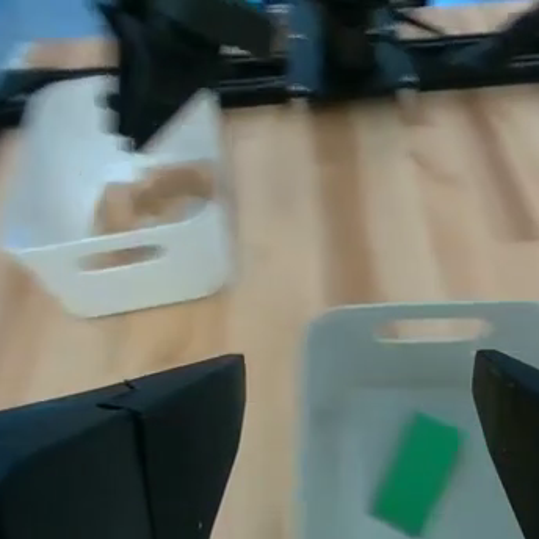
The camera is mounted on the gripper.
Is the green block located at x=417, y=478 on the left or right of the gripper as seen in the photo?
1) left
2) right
2
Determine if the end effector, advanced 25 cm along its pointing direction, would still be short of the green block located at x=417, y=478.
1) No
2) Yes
1
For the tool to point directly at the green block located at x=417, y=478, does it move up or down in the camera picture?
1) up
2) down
2
